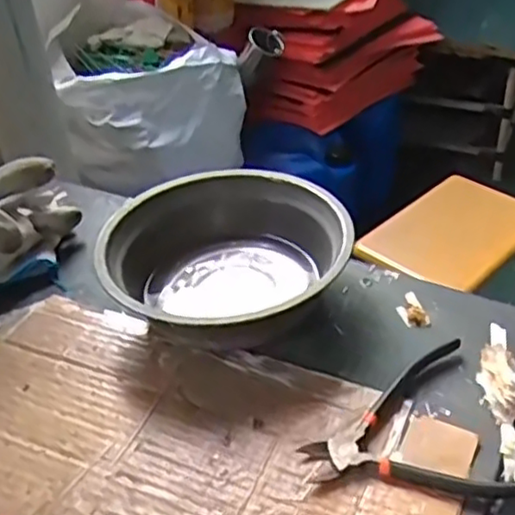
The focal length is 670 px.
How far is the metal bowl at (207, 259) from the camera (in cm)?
53.8
